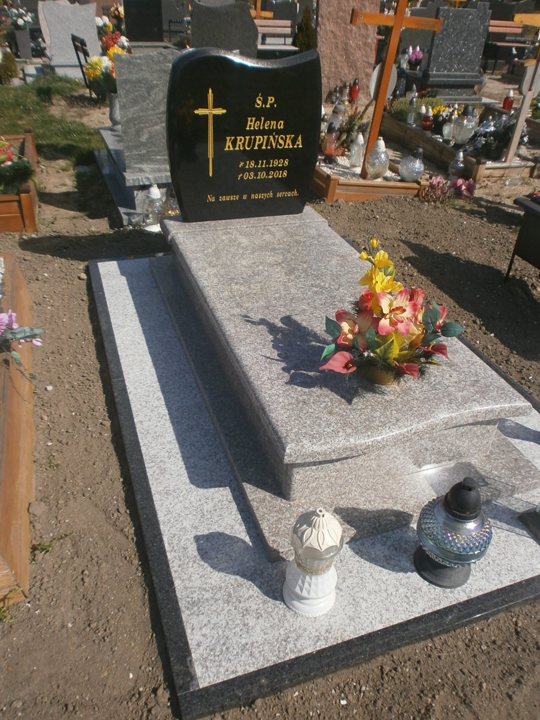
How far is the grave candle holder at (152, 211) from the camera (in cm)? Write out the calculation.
Opposite edges: (154, 184), (153, 232)
Actual size ≈ 30.3 cm
Size in the image = √((154 - 153)² + (232 - 184)²) = 48 px
Focal length ≈ 560 px
Depth = focal length · actual size / size in the image = 560 · 30.3 / 48 = 353.5 cm
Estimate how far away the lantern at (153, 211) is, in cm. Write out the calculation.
Opposite edges: (152, 185), (152, 232)
Actual size ≈ 30.0 cm
Size in the image = 232 - 185 = 47 px
Depth = focal length · actual size / size in the image = 560 · 30.0 / 47 = 357.4 cm
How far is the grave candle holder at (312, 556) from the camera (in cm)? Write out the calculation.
Opposite edges: (321, 508), (305, 616)
Actual size ≈ 25.4 cm
Size in the image = √((321 - 305)² + (616 - 508)²) = 109 px
Depth = focal length · actual size / size in the image = 560 · 25.4 / 109 = 130.5 cm
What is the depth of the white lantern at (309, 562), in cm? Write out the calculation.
Opposite edges: (321, 508), (305, 616)
Actual size ≈ 25.3 cm
Size in the image = √((321 - 305)² + (616 - 508)²) = 109 px
Depth = focal length · actual size / size in the image = 560 · 25.3 / 109 = 130.0 cm
